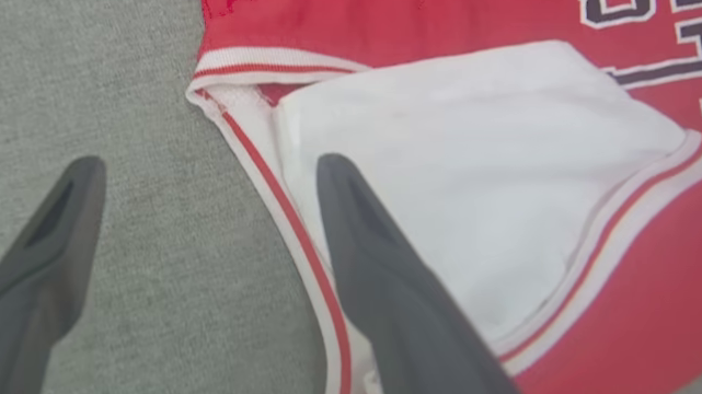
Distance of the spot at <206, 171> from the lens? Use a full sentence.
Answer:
The distance between the lens and the spot at <206, 171> is 192 millimetres.
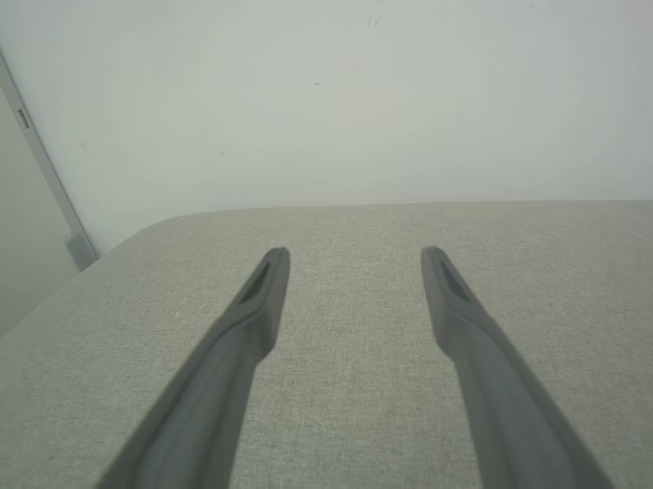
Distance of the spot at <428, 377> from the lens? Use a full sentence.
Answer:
The distance between the lens and the spot at <428, 377> is 230 millimetres.
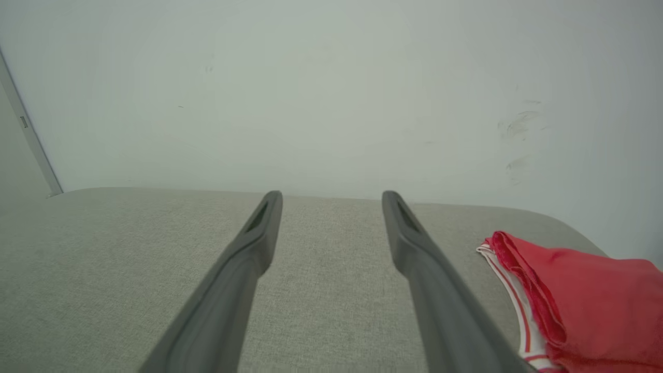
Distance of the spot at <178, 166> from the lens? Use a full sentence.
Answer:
The distance between the lens and the spot at <178, 166> is 759 millimetres.
